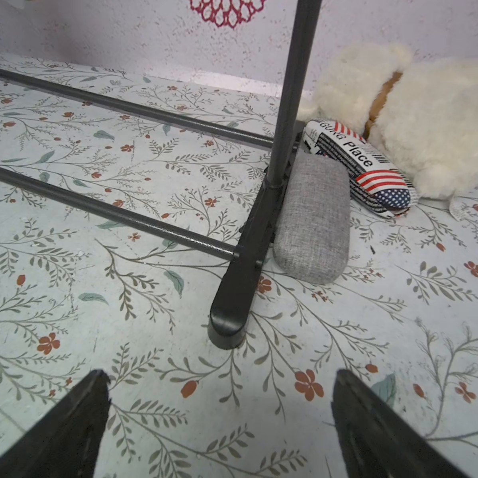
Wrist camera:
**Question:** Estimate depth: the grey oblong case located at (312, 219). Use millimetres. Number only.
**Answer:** 231

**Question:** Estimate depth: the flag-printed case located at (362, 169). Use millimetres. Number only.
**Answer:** 292

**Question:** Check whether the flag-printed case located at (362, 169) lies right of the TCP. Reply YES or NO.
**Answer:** YES.

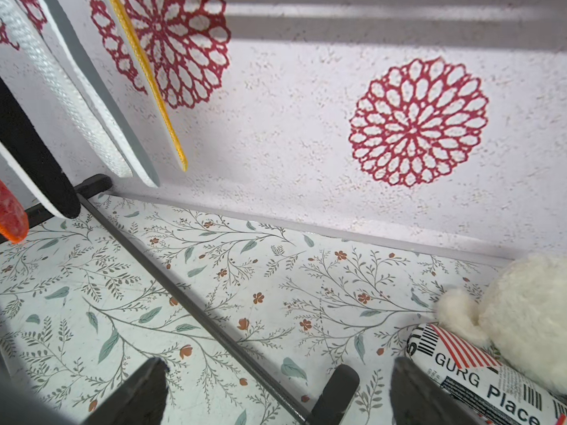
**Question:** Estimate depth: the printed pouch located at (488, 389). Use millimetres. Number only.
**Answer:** 261

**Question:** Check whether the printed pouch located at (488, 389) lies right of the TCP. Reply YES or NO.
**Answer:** YES.

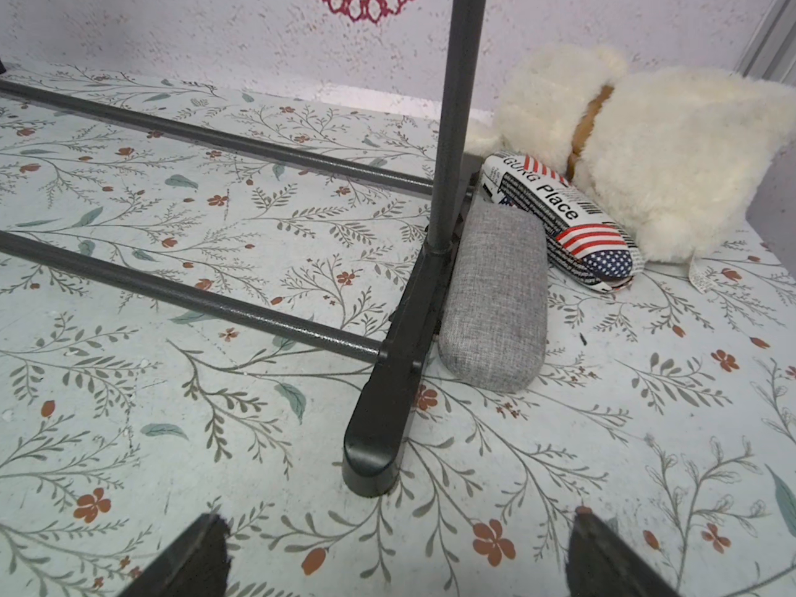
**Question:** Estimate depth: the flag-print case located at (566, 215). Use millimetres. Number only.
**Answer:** 316

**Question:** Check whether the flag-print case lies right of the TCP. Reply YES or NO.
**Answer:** YES.

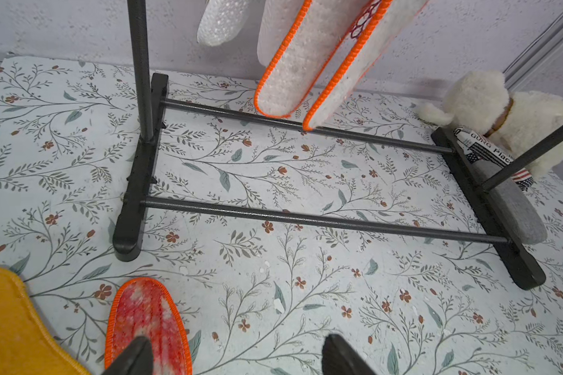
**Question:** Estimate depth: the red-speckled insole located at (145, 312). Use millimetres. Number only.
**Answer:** 266

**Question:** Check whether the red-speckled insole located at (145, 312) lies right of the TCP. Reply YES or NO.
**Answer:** NO.

